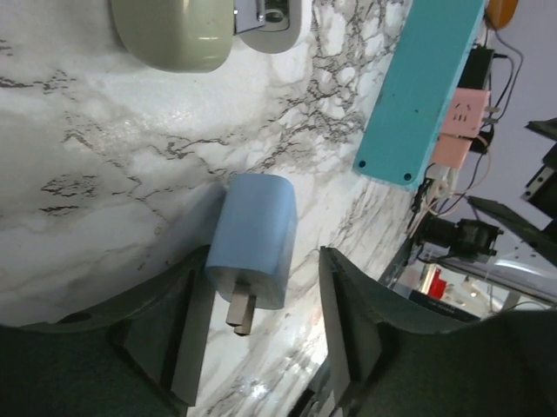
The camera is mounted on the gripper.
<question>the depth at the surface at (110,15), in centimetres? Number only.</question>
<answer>8.7</answer>
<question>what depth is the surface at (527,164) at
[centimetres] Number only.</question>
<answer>87.3</answer>
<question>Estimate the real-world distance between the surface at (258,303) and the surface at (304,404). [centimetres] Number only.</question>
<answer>31.5</answer>
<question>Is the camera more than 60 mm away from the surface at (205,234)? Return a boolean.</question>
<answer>True</answer>
